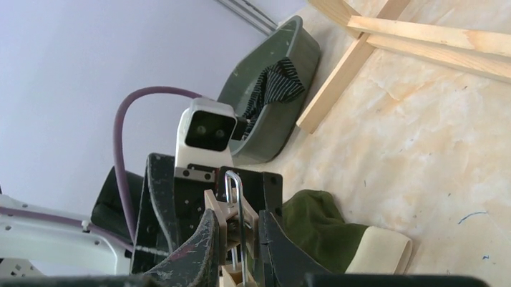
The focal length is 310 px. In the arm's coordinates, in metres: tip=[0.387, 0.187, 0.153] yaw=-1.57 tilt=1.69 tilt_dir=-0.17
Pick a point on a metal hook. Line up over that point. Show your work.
Metal hook: pixel (242, 242)
Spot straight below the gripper: (246, 216)
Gap right in the picture ≈ -0.003 m
Gap up in the picture ≈ -0.014 m
Picture right, in the arm's axes = (cos(yaw), sin(yaw)) = (cos(-1.57), sin(-1.57)) = (0.001, -1.000)
Picture up, in the arm's axes = (-sin(yaw), cos(yaw)) = (1.000, 0.001)
Move = gap right × picture right + gap up × picture up = -0.003 × (0.001, -1.000) + (-0.014) × (1.000, 0.001) = (-0.014, 0.003) m
Target = tip + move = (0.387, 0.187) + (-0.014, 0.003) = (0.373, 0.190) m
Length of the move = √((-0.014)² + 0.003²) = 0.014 m
Already lined up (within 0.02 m)? 0.014 < 0.02, so yes
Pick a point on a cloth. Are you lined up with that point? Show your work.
Cloth: pixel (278, 86)
Spot straight below the gripper: (246, 216)
Gap right in the picture ≈ -0.025 m, ignoring height (the point only appears right of the landing spot because of the viewpoint)
Gap up in the picture ≈ 0.298 m
Picture right, in the arm's axes = (cos(yaw), sin(yaw)) = (cos(-1.57), sin(-1.57)) = (0.001, -1.000)
Picture up, in the arm's axes = (-sin(yaw), cos(yaw)) = (1.000, 0.001)
Move = gap right × picture right + gap up × picture up = -0.025 × (0.001, -1.000) + 0.298 × (1.000, 0.001) = (0.298, 0.025) m
Target = tip + move = (0.387, 0.187) + (0.298, 0.025) = (0.685, 0.212) m
Length of the move = √(0.298² + 0.025²) = 0.299 m
Lined up (within 0.02 m)? 0.299 ≥ 0.02, so no
